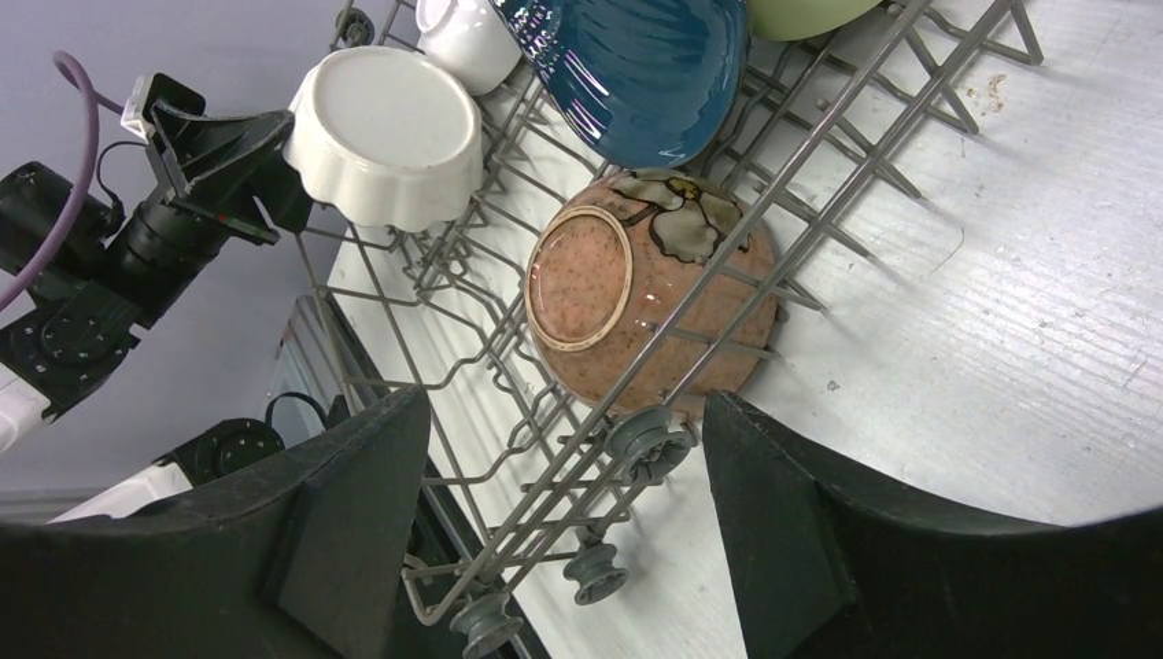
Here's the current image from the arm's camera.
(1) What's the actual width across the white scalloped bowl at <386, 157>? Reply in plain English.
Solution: The span of the white scalloped bowl at <386, 157> from edge to edge is 121 millimetres.
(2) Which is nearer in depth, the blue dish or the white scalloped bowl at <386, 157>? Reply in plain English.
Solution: From the camera's viewpoint, the closer of the blue dish and the white scalloped bowl at <386, 157> is the blue dish.
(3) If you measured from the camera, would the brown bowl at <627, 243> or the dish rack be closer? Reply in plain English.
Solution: Out of the brown bowl at <627, 243> and the dish rack, closest to the camera is the brown bowl.
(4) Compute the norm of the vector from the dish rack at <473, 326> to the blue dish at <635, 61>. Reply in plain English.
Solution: In the real scene, the dish rack at <473, 326> and the blue dish at <635, 61> are separated by 225 millimetres, point to point.
